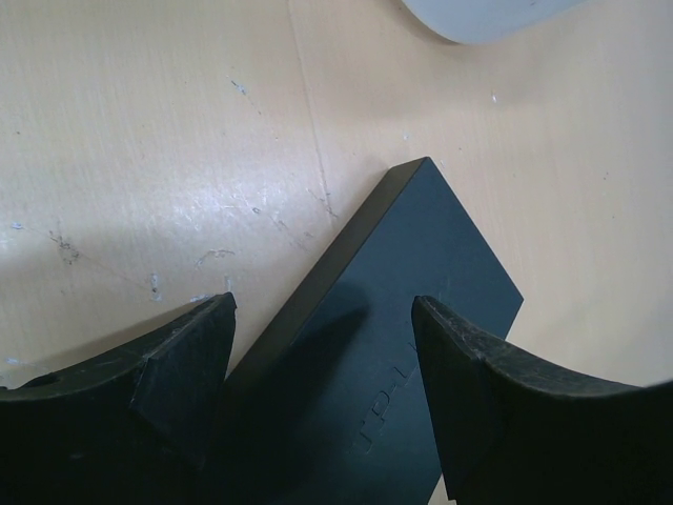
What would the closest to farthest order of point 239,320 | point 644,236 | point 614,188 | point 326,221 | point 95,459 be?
point 95,459
point 239,320
point 326,221
point 614,188
point 644,236

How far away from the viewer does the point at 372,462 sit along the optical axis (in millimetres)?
158

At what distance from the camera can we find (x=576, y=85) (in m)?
0.313

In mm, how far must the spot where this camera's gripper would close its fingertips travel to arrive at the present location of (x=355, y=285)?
15

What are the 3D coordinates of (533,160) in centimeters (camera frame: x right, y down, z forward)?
(13.0, -6.6, 27.3)

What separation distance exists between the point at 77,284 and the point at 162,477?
6.6cm

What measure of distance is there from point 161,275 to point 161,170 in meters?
0.036

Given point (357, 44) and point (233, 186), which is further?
point (357, 44)

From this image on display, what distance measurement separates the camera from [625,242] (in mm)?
351

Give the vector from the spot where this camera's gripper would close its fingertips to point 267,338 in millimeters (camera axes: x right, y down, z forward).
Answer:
(-21, 13, 3)

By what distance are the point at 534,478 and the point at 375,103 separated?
0.171 meters

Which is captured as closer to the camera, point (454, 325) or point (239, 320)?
point (454, 325)

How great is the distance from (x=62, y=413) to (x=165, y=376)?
35 mm

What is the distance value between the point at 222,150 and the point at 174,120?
19mm

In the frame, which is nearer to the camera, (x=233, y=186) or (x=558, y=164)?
(x=233, y=186)

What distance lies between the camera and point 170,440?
0.322 ft

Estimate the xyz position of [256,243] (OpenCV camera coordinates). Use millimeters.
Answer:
(-32, -6, 159)

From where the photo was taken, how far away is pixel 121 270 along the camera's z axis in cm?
13.2

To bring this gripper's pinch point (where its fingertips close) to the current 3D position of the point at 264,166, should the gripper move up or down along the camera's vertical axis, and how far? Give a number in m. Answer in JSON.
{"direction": "up", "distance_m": 0.052}

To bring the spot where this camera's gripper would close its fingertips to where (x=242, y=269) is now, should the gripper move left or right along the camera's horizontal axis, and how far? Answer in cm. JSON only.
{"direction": "left", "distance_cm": 3.1}

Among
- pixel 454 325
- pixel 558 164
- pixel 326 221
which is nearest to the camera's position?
pixel 454 325

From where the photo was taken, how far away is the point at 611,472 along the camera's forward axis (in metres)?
0.050

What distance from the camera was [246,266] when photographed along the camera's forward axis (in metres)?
0.157

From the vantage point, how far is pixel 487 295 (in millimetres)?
202

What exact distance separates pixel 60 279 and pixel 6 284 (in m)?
0.013

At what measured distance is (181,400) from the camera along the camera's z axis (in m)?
0.105

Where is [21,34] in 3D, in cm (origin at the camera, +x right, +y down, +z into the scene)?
(-9.3, -6.6, 12.0)
